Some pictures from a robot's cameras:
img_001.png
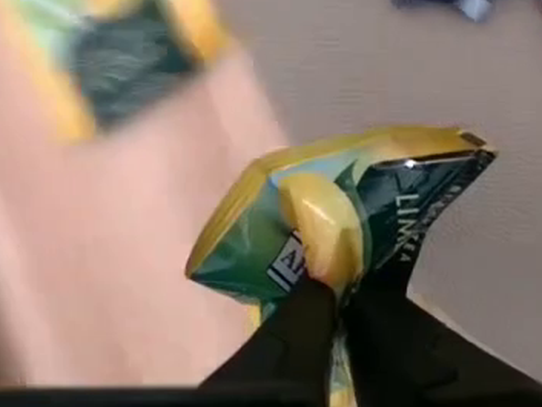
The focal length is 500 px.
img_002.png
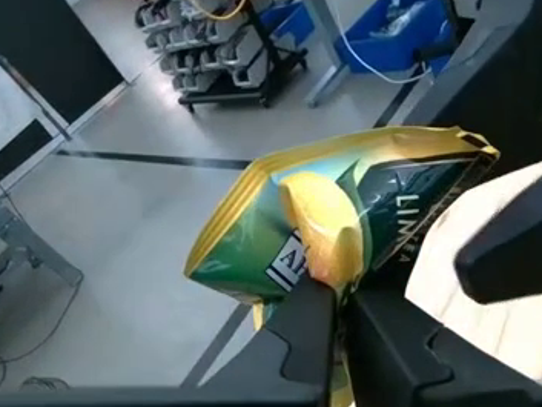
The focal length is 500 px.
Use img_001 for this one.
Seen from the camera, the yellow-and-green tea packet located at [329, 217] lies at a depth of 3.6 inches.
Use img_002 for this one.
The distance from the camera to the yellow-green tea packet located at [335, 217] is 3.6 inches.
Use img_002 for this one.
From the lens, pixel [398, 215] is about 3.6 inches away.
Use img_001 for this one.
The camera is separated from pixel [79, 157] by 6.7 inches.
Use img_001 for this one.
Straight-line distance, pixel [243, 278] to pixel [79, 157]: 3.7 inches.
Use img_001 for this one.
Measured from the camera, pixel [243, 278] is 4.1 inches away.
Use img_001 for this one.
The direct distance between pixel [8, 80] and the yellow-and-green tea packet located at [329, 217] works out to 5.3 inches.
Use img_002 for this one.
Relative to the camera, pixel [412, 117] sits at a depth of 4.5 inches.
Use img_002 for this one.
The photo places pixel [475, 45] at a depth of 4.6 inches.
